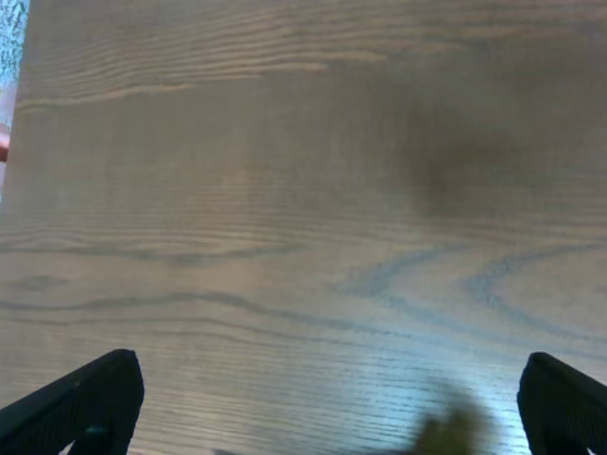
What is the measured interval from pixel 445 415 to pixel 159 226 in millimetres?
340

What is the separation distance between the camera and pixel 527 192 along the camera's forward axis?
0.328 meters

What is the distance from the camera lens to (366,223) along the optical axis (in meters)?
0.375

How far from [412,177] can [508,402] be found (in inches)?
7.91

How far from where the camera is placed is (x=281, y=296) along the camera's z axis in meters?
0.396

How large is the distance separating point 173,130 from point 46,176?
196 mm

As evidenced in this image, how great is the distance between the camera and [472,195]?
0.344m

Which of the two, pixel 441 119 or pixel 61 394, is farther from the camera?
pixel 441 119

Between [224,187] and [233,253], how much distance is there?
7.0cm

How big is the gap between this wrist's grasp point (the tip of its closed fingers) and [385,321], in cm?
27.5

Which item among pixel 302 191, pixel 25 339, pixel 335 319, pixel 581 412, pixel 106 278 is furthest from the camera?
pixel 25 339

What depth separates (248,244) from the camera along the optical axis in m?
0.416

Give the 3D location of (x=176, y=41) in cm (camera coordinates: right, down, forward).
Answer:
(-14.8, -21.8, 48.7)

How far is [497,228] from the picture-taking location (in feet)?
1.094

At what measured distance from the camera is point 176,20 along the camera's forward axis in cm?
49.1

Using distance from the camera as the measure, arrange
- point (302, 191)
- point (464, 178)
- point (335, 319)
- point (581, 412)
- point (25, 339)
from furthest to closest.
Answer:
point (25, 339) > point (302, 191) > point (335, 319) > point (464, 178) > point (581, 412)

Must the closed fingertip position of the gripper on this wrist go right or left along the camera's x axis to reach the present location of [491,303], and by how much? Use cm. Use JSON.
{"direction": "right", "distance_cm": 15.0}

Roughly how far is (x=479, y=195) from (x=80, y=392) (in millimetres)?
332

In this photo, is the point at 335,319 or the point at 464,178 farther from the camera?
the point at 335,319

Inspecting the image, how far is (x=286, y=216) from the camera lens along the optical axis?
0.405 metres

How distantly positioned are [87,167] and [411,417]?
1.494 feet

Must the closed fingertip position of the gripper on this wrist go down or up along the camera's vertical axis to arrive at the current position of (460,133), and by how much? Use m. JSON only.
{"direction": "up", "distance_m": 0.117}

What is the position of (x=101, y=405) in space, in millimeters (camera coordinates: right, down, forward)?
(-40, 35, 83)

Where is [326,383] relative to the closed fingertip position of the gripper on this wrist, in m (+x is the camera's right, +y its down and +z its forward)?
(0.017, 0.107, 0.274)

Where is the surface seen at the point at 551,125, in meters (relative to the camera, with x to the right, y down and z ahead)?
(0.206, -0.085, 0.328)

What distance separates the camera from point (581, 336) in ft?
0.988
